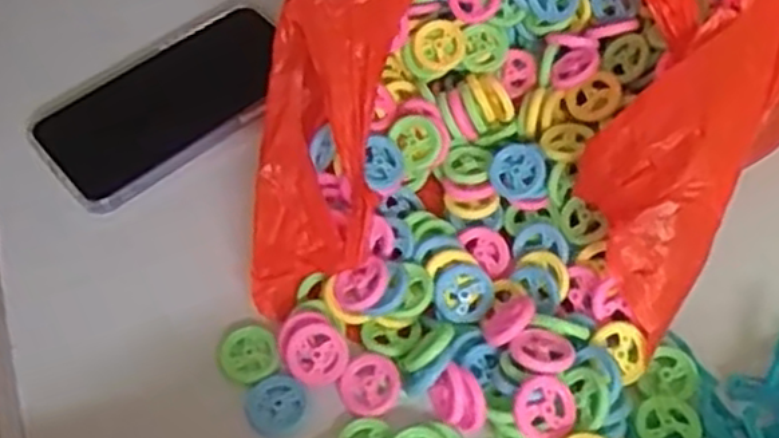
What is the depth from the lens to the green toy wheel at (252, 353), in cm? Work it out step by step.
Edge pixels: (249, 321), (249, 386)
Real size across the line of sight: about 3.2 cm
Size in the image = 386 - 321 = 65 px
Focal length: about 900 px
Distance = focal length * real size / size in the image = 900 * 3.2 / 65 = 44.3 cm
